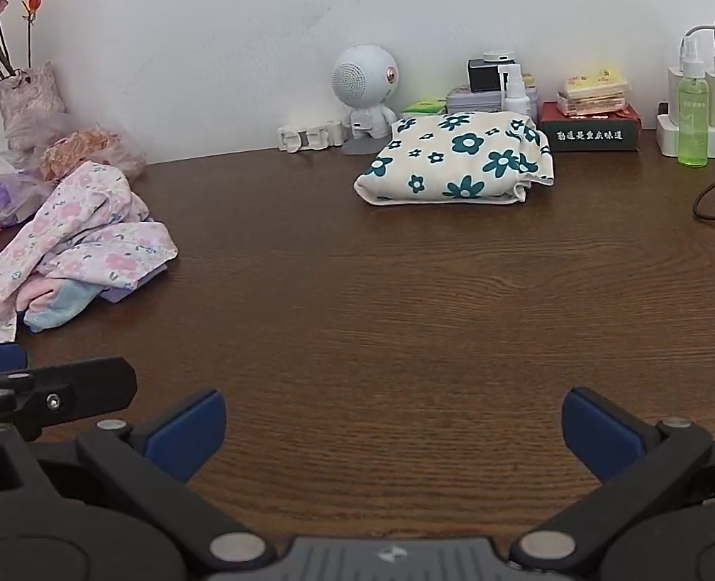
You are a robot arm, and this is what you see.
When the flower vase at (23, 103) and the green spray bottle at (694, 118) are compared by camera distance, the farther is the flower vase.
In terms of distance to the camera, between the white robot-shaped speaker at (365, 96) and the spot at (630, 186) the larger belongs to the white robot-shaped speaker at (365, 96).
The estimated depth of the spot at (99, 468) from the camera is 7 centimeters.
Along the camera's viewing axis, the spot at (210, 560) is 6 centimeters out.
The nearer to the camera, of the spot at (373, 357) and the red box at (591, 132), is the spot at (373, 357).
Checking the spot at (408, 525) against the spot at (297, 112), the one with less depth is the spot at (408, 525).
